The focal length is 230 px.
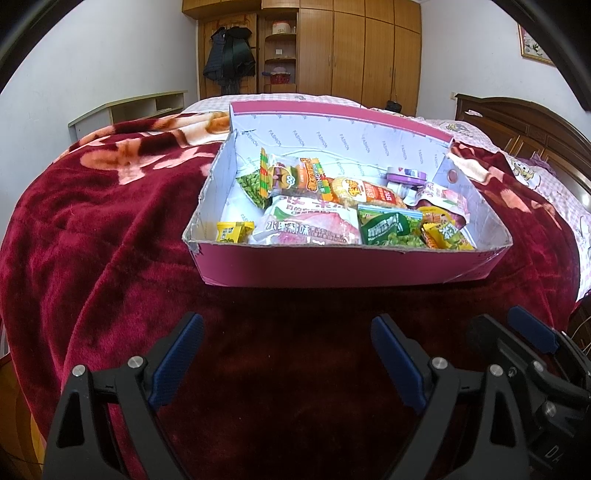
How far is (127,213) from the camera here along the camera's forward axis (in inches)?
7.21

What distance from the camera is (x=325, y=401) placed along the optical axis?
0.110 metres

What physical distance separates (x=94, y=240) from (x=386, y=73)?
323.0 cm

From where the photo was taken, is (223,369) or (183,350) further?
(223,369)

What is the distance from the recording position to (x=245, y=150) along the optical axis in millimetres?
242

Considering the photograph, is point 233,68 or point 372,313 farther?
point 233,68

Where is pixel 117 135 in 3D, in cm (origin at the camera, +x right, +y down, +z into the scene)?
(-32.2, -22.5, 30.2)

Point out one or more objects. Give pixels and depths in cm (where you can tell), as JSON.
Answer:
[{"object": "wooden wardrobe", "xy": [351, 48]}, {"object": "pink fruit-flavour bag", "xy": [307, 231], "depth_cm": 14.7}, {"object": "hanging dark coat", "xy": [229, 55]}, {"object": "pink cardboard box", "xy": [296, 268], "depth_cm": 13.9}, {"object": "green pea packet", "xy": [388, 227], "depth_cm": 16.4}, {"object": "orange cracker pack", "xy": [366, 194], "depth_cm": 19.7}]

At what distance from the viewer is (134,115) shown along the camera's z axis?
109.2 cm

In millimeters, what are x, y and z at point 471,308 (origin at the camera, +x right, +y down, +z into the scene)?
(166, 50, 147)

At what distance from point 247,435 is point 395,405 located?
0.089 meters

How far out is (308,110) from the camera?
0.205 metres

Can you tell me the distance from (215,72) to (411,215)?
340.7 centimetres

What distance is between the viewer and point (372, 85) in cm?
210.4

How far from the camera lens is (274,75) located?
7.646ft

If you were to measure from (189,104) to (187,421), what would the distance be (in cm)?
336.4

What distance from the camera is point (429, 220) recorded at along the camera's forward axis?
172 mm

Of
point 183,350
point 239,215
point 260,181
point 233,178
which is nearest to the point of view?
point 183,350
